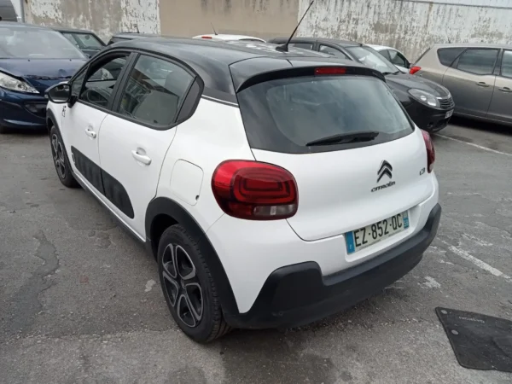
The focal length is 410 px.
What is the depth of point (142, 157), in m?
2.226
